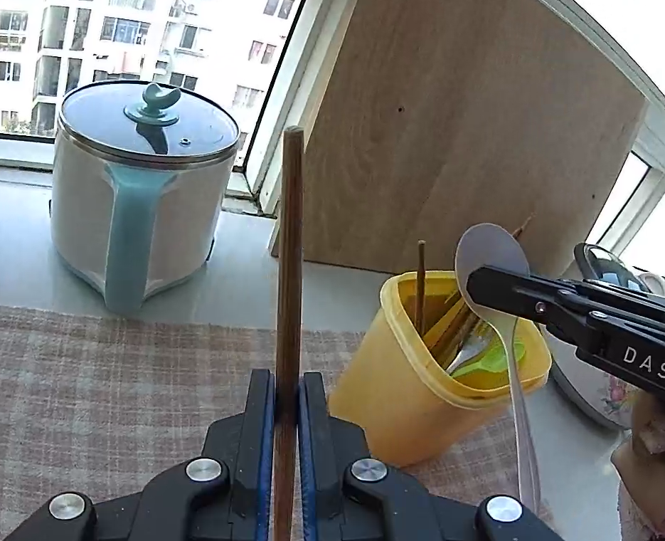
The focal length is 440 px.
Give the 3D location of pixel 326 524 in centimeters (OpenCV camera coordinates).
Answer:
(0.0, 4.6, 7.0)

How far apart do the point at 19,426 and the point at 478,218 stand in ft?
1.898

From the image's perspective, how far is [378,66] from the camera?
1.395ft

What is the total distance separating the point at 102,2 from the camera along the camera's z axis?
1.254 ft

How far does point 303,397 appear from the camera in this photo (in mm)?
110

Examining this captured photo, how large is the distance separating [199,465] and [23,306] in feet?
1.114

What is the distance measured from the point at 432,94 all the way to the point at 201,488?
0.476m

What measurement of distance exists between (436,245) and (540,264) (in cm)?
24.1

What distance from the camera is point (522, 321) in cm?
35.5

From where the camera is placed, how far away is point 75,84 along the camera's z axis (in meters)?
0.435

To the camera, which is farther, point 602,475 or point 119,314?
point 602,475

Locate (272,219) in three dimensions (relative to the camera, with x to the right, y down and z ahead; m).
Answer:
(-0.079, -0.068, 0.576)

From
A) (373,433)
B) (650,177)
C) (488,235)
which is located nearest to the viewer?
(488,235)

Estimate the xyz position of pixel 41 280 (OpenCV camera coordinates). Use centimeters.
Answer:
(-27.0, 0.9, 34.5)

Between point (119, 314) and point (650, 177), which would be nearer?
point (119, 314)

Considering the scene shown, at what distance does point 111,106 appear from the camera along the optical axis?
1.092ft

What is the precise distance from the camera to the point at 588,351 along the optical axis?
148 mm

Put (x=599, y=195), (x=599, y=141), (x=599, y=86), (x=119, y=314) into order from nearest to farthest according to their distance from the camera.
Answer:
(x=119, y=314) → (x=599, y=86) → (x=599, y=141) → (x=599, y=195)

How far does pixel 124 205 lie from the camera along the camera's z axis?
10.92 inches

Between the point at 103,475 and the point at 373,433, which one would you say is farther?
the point at 373,433

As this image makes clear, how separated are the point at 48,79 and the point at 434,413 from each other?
545 mm

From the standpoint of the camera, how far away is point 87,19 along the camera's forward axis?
389 millimetres

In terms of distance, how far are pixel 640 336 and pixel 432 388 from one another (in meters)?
0.146
